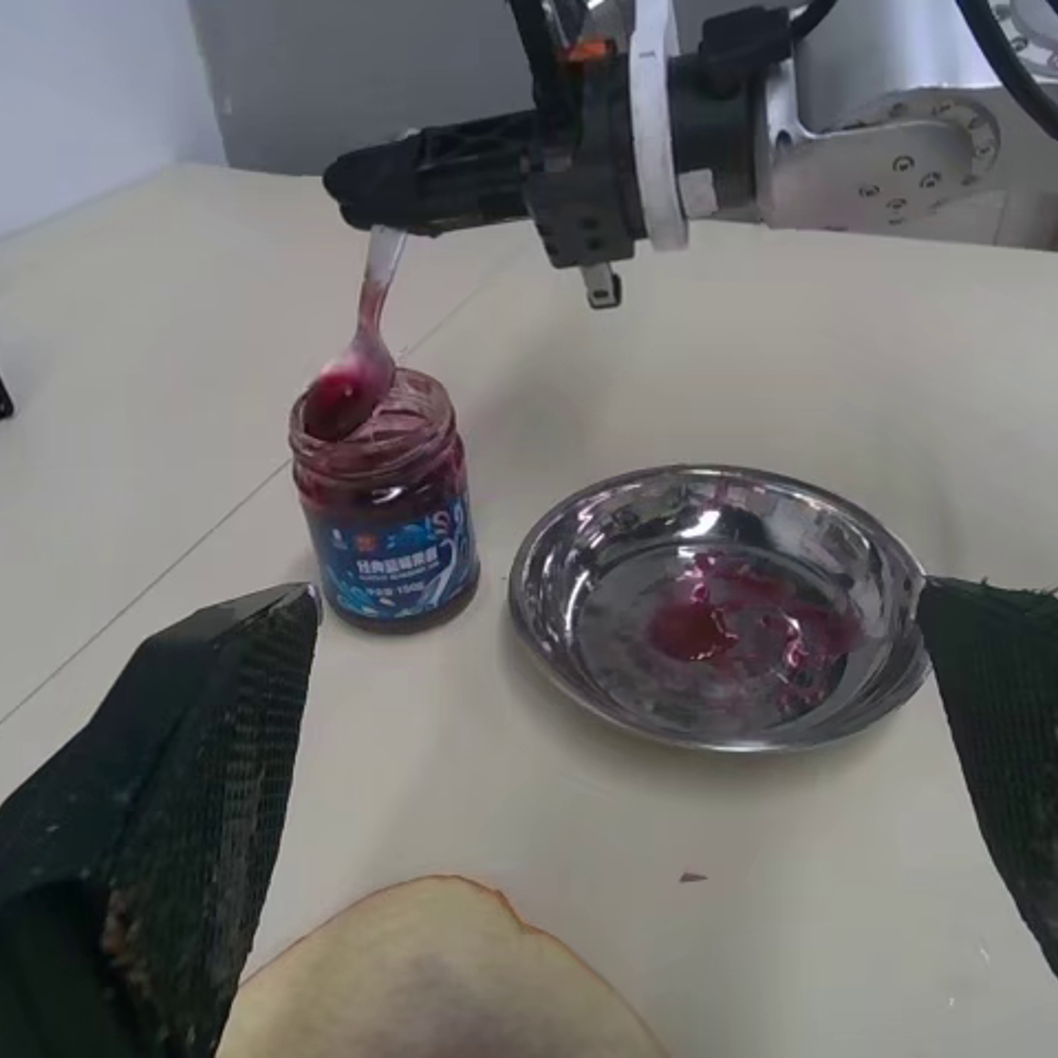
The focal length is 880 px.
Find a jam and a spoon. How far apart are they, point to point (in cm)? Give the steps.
Jam: pixel (384, 497), depth ≈ 27.5 cm
Spoon: pixel (351, 386), depth ≈ 28.0 cm
Difference across the image ≈ 3.7 cm
Depth difference = 28.0 - 27.5 = 0.5 cm
Distance = sqrt(difference across the image^2 + depth difference^2) = sqrt(3.7^2 + 0.5^2) = 3.7 cm
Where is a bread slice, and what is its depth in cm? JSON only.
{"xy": [428, 970], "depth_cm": 20.3}
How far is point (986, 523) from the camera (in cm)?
34.4
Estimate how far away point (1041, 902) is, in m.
0.08
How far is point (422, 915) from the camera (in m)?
0.21
